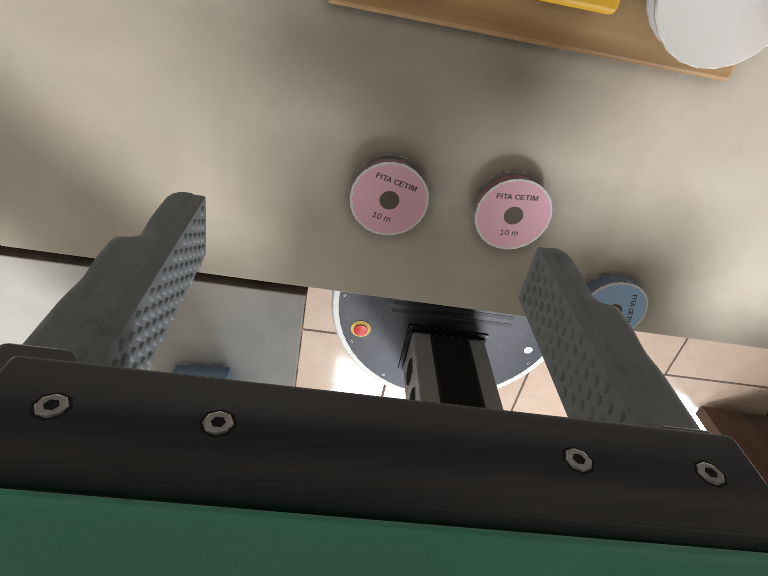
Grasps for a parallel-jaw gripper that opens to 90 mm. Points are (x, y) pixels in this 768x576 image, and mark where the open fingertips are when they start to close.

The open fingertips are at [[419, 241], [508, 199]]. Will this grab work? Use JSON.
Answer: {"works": false, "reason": "finger_hits_object"}

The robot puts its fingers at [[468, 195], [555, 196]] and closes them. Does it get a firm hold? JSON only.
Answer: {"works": true}

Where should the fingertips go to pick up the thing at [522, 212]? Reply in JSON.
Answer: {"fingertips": [[465, 231], [555, 183]]}

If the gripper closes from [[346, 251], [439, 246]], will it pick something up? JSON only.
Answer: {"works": false, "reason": "misses"}

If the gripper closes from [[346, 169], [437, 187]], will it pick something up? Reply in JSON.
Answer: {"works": true}

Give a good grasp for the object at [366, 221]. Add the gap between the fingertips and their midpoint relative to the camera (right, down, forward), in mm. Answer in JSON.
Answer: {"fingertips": [[339, 197], [438, 188]], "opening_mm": 90, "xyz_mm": [4, -86, 480]}

